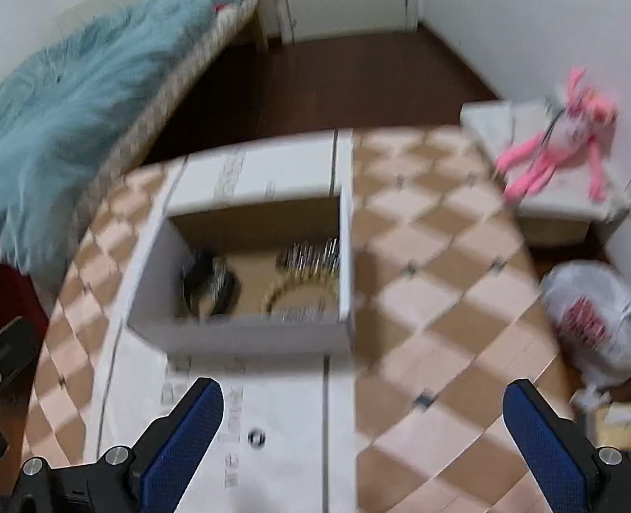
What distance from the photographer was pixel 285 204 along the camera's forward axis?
0.981 feet

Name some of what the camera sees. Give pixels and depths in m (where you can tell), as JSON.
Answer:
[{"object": "pink toy", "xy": [562, 144], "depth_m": 0.634}, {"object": "dark band", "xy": [210, 284]}, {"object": "silvery chain", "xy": [309, 256]}, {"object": "bead bracelet", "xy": [303, 295]}, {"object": "white runner", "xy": [275, 464], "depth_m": 0.225}]

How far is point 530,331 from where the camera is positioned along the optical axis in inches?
9.64

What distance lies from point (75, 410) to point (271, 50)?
235.3 centimetres

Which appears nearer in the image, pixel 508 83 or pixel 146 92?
pixel 146 92

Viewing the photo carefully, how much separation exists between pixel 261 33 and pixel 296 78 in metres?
0.66

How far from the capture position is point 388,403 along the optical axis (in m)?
0.24

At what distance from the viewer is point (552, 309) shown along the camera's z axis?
0.60 metres

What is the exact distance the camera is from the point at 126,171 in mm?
627

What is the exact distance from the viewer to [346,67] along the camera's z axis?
5.401 feet

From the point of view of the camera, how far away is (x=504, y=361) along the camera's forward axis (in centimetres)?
23.6

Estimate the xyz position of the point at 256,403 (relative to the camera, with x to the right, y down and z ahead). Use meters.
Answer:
(-0.050, 0.116, 0.257)

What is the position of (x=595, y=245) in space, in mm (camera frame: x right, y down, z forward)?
(717, -45, 683)

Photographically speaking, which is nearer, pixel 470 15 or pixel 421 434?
pixel 421 434

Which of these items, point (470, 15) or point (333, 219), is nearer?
point (333, 219)

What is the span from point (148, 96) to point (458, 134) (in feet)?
2.28

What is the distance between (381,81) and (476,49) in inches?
18.77

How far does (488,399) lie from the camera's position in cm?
22.2
